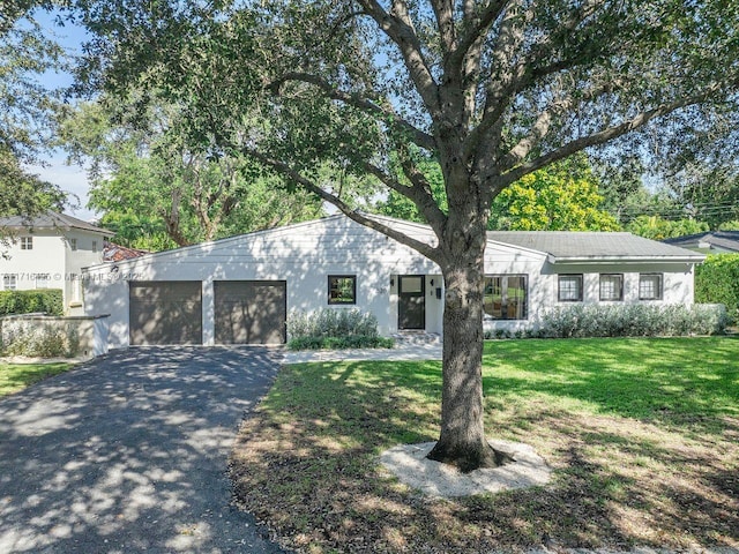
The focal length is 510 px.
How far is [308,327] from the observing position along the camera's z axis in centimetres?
1547

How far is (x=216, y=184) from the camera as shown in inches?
949

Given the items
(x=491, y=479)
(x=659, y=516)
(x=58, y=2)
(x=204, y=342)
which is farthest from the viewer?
(x=204, y=342)

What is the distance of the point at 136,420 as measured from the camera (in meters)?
7.71

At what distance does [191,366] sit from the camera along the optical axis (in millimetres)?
12305

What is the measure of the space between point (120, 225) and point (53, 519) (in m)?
32.1

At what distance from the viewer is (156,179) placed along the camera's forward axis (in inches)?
855

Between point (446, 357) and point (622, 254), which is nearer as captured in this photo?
point (446, 357)

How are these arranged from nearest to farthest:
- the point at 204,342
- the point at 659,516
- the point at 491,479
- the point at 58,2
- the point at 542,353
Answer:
1. the point at 659,516
2. the point at 491,479
3. the point at 58,2
4. the point at 542,353
5. the point at 204,342

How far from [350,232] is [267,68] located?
30.4 ft

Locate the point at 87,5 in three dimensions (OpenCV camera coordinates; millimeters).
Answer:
(-3427, -3301, 6168)

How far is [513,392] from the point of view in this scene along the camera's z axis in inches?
360

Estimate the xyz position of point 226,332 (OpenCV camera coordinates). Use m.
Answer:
(-4.49, 1.76, 16.00)

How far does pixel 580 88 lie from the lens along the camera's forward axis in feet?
22.4

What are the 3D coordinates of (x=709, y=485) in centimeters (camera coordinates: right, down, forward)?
(343, 210, 512)

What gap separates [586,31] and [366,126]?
2.58 metres

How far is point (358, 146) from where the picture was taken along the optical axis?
20.5ft

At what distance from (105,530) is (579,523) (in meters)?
4.05

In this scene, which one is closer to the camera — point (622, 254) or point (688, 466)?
point (688, 466)

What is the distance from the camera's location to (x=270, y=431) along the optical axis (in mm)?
7113

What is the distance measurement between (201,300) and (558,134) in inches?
472

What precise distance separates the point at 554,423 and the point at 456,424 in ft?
7.96

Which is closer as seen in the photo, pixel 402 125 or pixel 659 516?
pixel 659 516
